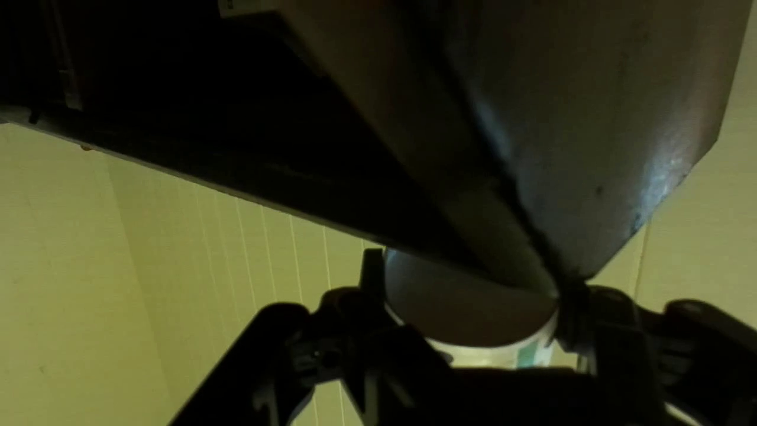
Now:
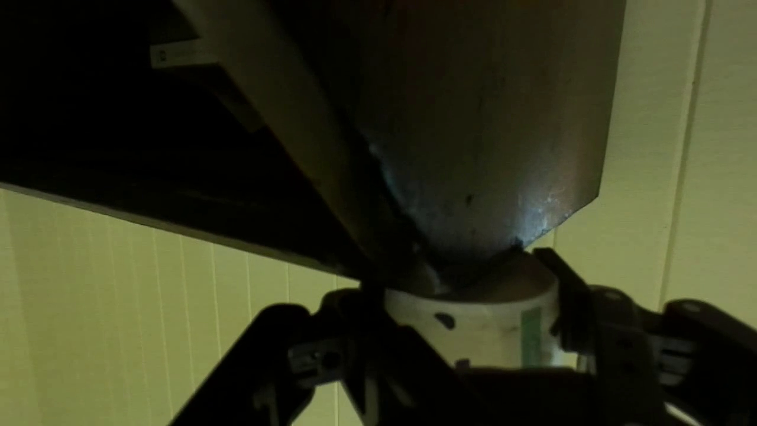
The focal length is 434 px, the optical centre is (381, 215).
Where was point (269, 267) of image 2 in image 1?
hidden
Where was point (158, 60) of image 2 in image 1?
[225, 8]
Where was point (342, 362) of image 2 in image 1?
on the gripper
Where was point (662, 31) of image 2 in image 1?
out of view
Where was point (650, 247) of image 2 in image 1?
out of view
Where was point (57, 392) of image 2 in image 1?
[169, 327]
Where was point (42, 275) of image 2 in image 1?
[144, 226]
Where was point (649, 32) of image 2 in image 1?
out of view
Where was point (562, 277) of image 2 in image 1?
on the gripper
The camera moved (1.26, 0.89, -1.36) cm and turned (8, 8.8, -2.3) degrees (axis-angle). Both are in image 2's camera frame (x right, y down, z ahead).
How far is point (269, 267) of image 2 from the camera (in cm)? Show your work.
In image 1: hidden, so can't triangulate
Depth ~ 60.4 cm
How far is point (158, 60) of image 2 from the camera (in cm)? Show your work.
In image 1: (225, 8)
Lens distortion: small
Without the rotation = (225, 8) rotated by (-8, -8.8, 2.3) degrees = (164, 60)
Disparity in x = 164 - 158 = 6 px, too small to triangulate
Depth ~ 39.2 cm
